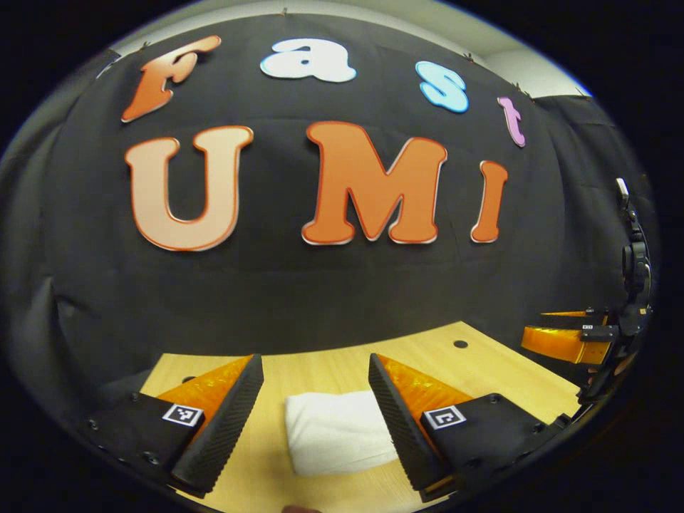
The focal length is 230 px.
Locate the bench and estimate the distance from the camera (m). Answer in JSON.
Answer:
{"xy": [325, 367], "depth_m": 0.589}

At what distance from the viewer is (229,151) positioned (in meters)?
0.359

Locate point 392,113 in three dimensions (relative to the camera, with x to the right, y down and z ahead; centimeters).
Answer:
(12.6, -36.4, 41.2)

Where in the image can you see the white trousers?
[335, 431]

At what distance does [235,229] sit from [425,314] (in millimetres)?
635

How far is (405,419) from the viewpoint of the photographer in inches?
2.75

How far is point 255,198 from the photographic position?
1.371ft

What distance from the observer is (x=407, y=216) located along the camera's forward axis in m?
0.526

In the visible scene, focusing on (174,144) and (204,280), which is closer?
(174,144)

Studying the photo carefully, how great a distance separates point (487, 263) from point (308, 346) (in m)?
0.696

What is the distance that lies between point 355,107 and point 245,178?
0.959 feet

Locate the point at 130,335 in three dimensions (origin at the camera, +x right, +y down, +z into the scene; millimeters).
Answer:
(-639, 280, 426)

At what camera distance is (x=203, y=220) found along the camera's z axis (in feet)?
1.293

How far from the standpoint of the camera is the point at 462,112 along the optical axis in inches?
17.95

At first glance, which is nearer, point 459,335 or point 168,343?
point 168,343

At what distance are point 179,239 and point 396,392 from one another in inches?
19.22

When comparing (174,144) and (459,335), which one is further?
(459,335)

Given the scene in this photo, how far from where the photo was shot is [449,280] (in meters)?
0.679

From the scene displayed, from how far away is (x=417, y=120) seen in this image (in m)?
0.437
